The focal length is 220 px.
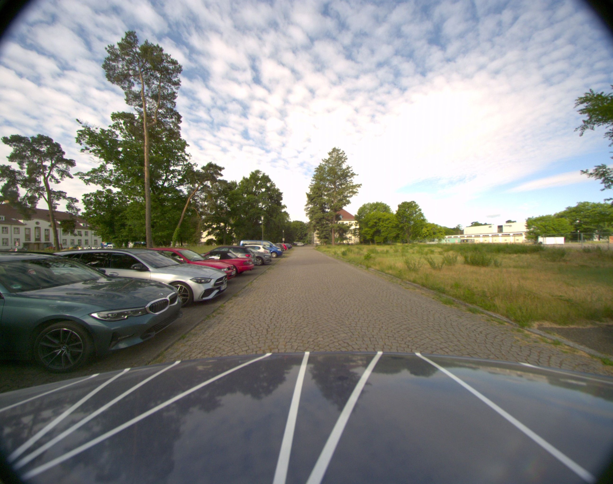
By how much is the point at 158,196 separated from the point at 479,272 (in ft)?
166

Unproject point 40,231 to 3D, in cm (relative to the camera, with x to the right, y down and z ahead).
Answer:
(-9851, -457, 7936)

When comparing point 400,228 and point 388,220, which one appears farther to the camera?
point 388,220

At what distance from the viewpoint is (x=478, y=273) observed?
1007 cm

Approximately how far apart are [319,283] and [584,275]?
9.54 m

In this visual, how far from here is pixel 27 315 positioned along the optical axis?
8.58 ft

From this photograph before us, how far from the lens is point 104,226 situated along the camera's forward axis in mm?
57409

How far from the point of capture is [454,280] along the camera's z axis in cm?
866

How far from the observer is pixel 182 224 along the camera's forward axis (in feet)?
153

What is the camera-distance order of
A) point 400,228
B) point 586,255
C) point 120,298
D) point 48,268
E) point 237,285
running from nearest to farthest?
point 120,298 → point 48,268 → point 237,285 → point 586,255 → point 400,228

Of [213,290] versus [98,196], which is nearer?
[213,290]

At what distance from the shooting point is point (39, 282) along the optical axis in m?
3.96

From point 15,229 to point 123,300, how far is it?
118m

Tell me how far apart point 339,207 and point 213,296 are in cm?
6121

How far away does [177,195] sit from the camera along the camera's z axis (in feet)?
149

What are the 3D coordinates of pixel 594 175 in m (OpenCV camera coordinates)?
(9.44, -2.26, 7.10)

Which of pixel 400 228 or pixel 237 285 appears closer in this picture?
pixel 237 285

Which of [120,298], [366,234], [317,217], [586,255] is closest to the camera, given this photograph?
[120,298]

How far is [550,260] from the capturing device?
1209cm

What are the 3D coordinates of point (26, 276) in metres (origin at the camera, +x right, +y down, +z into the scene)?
(-5.12, 0.59, 3.92)

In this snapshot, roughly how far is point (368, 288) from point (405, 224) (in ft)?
169

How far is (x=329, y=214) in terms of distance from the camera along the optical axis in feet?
202

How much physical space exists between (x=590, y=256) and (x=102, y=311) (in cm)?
2128
